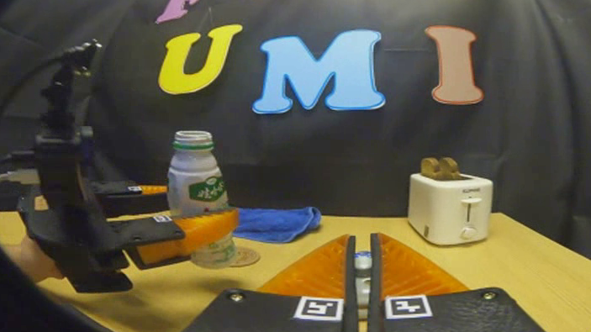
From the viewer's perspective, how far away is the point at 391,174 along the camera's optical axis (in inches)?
25.28

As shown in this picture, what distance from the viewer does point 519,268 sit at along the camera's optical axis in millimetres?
256

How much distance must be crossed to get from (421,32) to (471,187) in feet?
1.747

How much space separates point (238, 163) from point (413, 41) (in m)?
0.662

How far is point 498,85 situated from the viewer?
1.697 ft

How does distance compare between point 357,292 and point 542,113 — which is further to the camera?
point 542,113

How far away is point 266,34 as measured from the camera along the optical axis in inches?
28.47

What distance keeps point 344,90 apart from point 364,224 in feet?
1.337

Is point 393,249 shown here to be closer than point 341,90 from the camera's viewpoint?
Yes

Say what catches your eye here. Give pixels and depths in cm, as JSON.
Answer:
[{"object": "bottle", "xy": [194, 183], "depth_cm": 23.3}, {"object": "wooden table", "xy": [529, 276], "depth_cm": 22.1}, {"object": "teapot lid", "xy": [361, 263], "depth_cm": 11.0}, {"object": "white toaster", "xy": [451, 208], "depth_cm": 40.3}, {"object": "blue cloth", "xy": [277, 222], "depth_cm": 58.3}, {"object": "coaster", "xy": [245, 257], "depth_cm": 43.7}]

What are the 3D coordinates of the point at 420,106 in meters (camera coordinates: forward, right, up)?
(0.601, 0.328, 0.180)

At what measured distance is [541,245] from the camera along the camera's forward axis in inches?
11.59

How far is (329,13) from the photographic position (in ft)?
2.147

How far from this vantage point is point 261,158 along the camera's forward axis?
0.740 m

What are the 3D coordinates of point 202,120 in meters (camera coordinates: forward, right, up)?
(0.801, -0.321, 0.165)

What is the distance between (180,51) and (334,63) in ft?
1.933

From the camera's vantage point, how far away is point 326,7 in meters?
0.656

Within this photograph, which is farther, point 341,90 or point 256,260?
point 341,90
